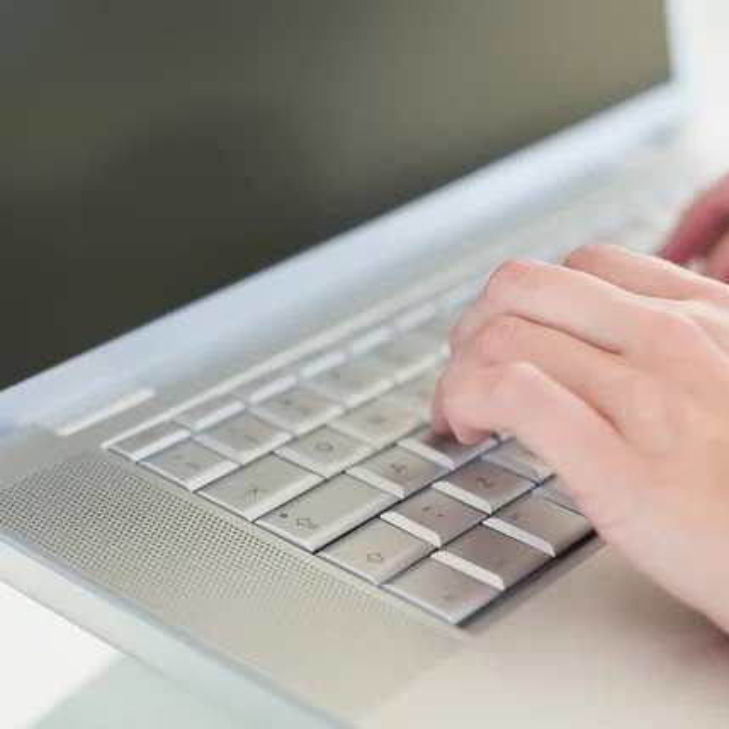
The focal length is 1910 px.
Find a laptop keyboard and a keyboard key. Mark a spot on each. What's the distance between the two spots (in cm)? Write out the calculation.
Laptop keyboard: pixel (381, 457), depth: about 45.5 cm
Keyboard key: pixel (327, 512), depth: about 43.4 cm
Gap in the image plane: about 1.6 cm
Depth gap = 45.5 - 43.4 = 2.1 cm
Straight-line distance = sqrt(gap in the image plane^2 + depth gap^2) = sqrt(1.6^2 + 2.1^2) = 2.6 cm
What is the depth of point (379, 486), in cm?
44.2
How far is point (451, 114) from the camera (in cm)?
55.9
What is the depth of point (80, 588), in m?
0.414
